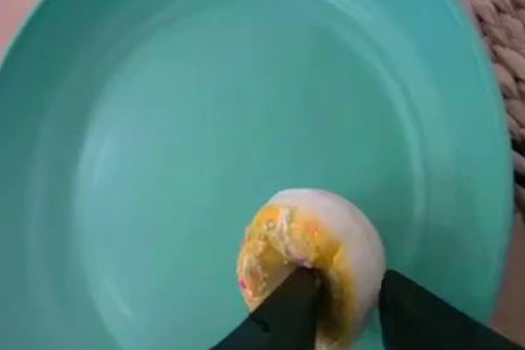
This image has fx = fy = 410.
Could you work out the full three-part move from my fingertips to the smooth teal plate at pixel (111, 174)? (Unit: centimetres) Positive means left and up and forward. [+9.2, +1.5, +6.1]
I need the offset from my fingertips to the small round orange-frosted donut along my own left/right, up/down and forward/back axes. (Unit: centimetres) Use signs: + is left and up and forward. [+0.3, +1.4, -0.9]
